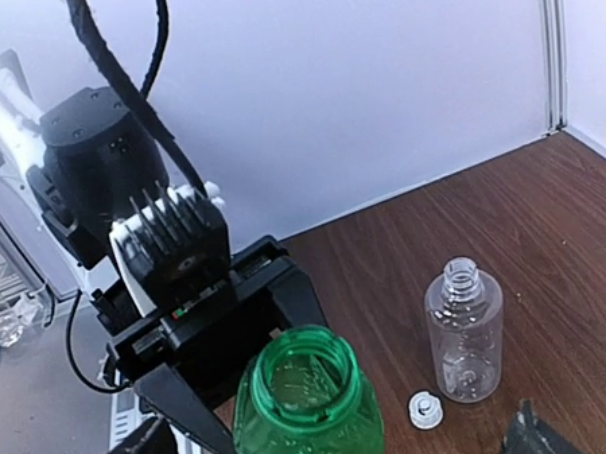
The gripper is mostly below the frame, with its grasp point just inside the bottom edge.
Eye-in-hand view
The fingertips would draw even with the white cap at 424,406 after a forward move of 0.235m.
The fingertips would draw even with the green bottle after a forward move of 0.025m.
To line the gripper up with the white cap at 424,406, it needs to move 0.087m to the right.
The side offset from the fingertips to the green bottle works out to 0.009m to the left.
